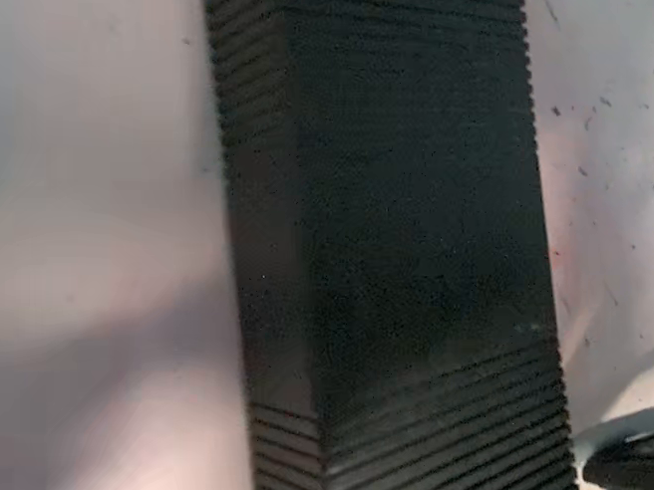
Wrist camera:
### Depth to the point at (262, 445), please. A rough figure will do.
Close to 13 centimetres.

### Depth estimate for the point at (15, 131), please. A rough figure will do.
I'd say 11 centimetres.

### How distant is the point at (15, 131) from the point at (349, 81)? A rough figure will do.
roughly 6 centimetres

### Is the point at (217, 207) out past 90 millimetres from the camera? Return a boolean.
True

